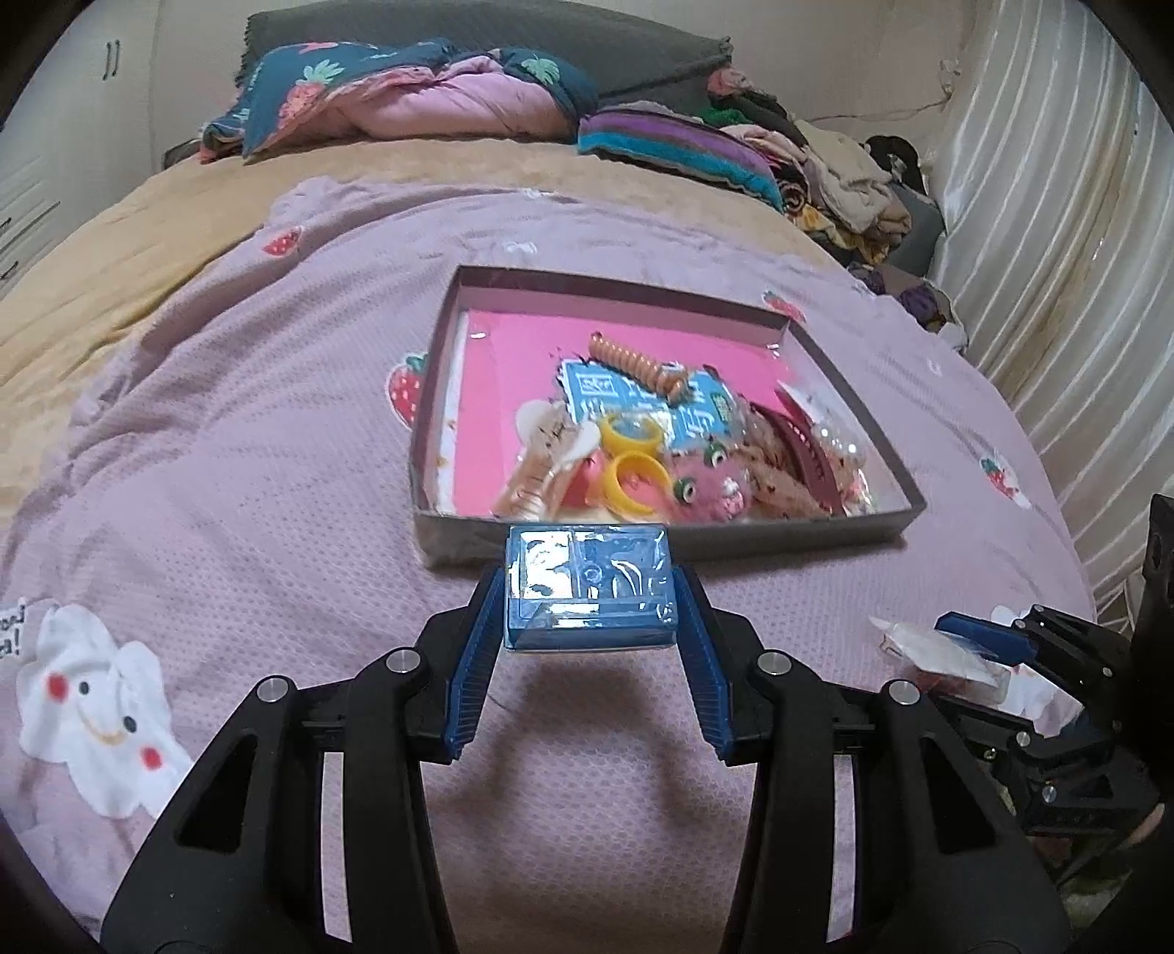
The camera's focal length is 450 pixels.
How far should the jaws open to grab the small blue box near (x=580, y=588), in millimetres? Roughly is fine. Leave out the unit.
41

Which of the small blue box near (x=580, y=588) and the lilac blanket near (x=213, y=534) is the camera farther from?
lilac blanket

